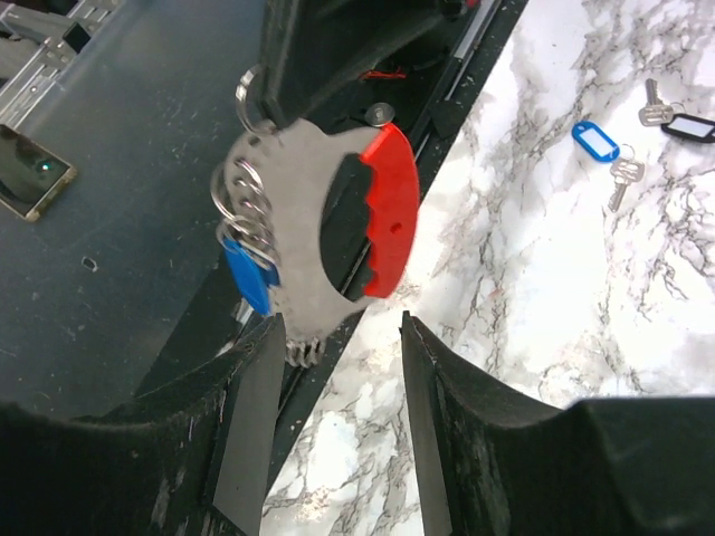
Operator: in the photo, which way should the gripper shift sideways to get out of the way of the black-tagged key at (688, 127)?
Robot: left
Operator: Which direction, right or left, takes the gripper closer to the blue-tagged key at (587, 133)?
Robot: right
